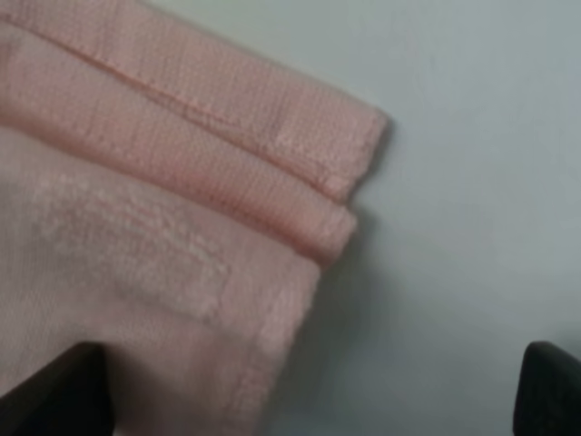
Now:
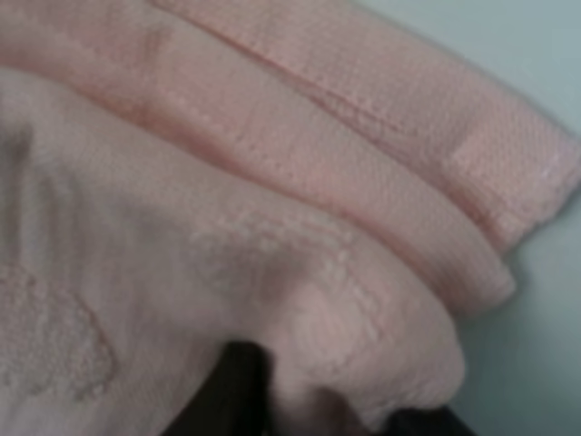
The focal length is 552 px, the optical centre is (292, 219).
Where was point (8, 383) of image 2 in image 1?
out of view
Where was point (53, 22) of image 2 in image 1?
out of view
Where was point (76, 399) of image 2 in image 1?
out of view
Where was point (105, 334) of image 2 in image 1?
out of view
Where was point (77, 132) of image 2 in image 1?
out of view
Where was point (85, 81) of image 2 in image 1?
out of view
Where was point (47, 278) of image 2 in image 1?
out of view
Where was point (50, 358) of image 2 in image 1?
out of view
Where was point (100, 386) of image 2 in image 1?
out of view
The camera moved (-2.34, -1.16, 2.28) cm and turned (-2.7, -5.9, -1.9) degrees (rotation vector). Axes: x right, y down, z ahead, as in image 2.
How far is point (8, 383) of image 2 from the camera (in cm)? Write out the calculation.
Same point in image 1: out of view, so can't triangulate
Depth by eye ≈ 11.7 cm
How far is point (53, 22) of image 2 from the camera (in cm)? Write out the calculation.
Same point in image 1: out of view, so can't triangulate
Depth by eye ≈ 9.4 cm
